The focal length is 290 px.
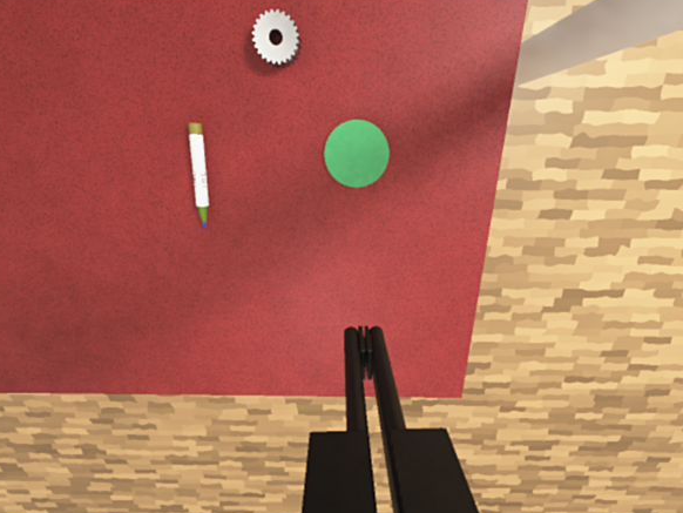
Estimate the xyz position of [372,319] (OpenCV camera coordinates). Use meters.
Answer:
(0.051, 0.102, 0.479)

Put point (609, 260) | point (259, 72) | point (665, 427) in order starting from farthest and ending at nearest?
point (665, 427), point (609, 260), point (259, 72)

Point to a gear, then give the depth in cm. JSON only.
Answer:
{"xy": [270, 32], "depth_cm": 32.3}

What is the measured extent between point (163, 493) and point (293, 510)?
0.78 m

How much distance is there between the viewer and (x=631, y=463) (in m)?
1.62

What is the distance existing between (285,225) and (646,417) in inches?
83.84

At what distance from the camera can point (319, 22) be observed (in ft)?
1.09

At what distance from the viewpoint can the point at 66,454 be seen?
1711 millimetres

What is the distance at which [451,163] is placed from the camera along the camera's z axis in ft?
1.27

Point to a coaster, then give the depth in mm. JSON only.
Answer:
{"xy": [357, 153], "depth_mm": 382}

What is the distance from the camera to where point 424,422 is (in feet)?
5.08

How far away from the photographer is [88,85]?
0.37 m

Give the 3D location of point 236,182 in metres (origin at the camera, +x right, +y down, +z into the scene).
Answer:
(-0.145, -0.104, 0.405)

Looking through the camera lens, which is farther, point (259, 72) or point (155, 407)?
point (155, 407)

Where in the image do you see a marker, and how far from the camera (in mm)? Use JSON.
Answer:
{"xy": [198, 169], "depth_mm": 385}

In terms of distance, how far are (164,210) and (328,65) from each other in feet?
0.98

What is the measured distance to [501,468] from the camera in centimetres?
165.9

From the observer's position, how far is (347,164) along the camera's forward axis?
0.39 meters

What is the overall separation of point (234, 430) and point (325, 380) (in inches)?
55.02

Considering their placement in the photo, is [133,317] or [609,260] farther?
[609,260]
